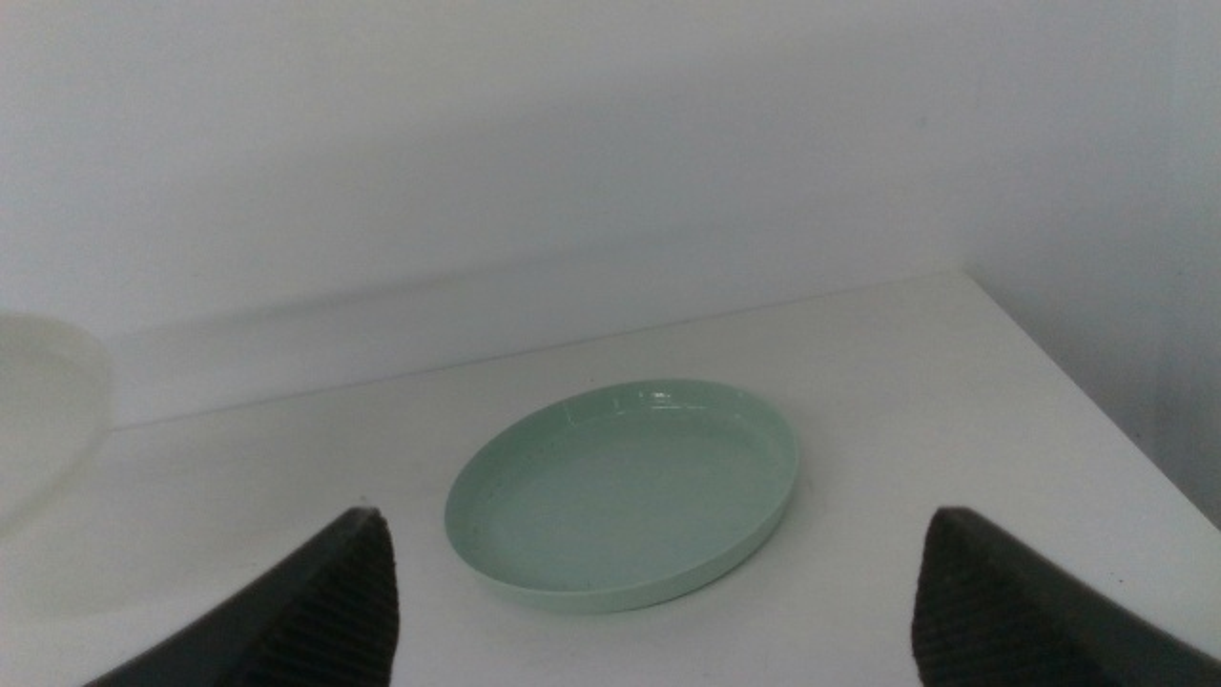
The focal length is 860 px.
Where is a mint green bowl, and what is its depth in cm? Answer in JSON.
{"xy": [620, 497], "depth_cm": 45.0}
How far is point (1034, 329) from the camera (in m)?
0.641
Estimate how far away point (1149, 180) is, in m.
0.592
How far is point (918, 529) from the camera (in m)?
0.386
